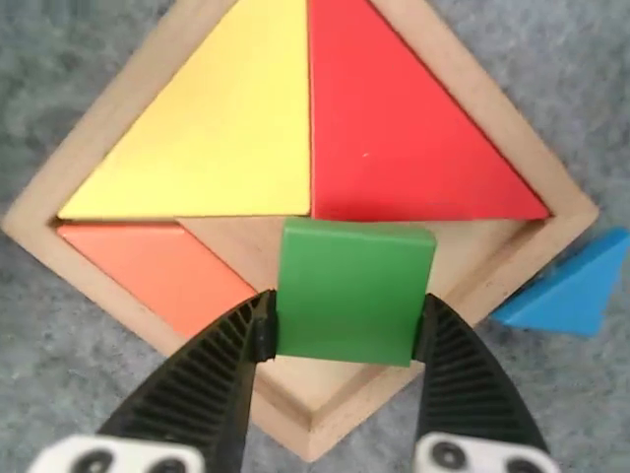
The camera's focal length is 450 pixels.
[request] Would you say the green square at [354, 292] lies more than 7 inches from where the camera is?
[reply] No.
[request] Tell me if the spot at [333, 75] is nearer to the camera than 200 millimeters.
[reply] Yes.
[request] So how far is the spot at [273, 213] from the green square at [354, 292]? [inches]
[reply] ~1.3 inches.
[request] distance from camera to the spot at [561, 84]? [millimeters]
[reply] ~130 millimeters.
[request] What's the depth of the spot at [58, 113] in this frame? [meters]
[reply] ~0.125 meters.
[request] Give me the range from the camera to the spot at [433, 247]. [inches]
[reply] ~4.2 inches.
